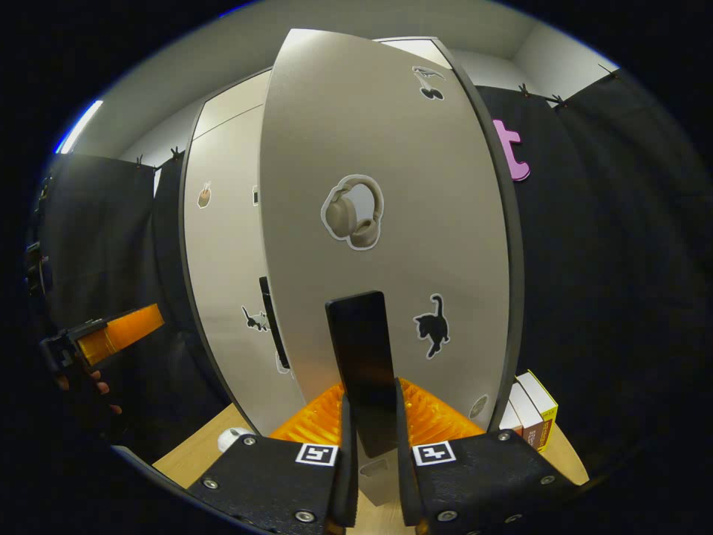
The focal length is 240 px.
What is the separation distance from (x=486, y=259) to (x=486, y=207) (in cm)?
4.1

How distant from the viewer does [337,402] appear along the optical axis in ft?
0.342

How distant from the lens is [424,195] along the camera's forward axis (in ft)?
0.434

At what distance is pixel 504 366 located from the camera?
6.03 inches

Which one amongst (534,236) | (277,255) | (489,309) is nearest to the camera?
(277,255)

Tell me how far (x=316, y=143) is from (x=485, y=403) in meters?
0.254

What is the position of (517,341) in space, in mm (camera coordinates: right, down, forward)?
(128, 67, 149)

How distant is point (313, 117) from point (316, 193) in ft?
0.179

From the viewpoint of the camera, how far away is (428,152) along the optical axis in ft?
0.429

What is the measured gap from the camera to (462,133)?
134 millimetres

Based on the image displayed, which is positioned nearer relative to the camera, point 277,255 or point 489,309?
point 277,255

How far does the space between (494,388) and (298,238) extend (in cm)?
20.3

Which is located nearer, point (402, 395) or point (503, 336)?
point (402, 395)

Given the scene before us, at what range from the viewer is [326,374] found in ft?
0.376

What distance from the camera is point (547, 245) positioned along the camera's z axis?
544 millimetres

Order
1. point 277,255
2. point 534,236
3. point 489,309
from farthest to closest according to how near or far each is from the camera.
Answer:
point 534,236
point 489,309
point 277,255

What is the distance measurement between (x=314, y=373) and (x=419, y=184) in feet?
0.441

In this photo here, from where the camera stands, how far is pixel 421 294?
0.445 feet

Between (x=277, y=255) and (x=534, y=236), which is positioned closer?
(x=277, y=255)

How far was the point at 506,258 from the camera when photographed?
5.82 inches

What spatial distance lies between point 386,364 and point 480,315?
0.079m

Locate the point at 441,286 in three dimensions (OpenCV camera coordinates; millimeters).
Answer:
(52, 13, 139)

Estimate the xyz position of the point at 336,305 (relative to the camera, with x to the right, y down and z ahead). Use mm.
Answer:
(-10, 20, 111)
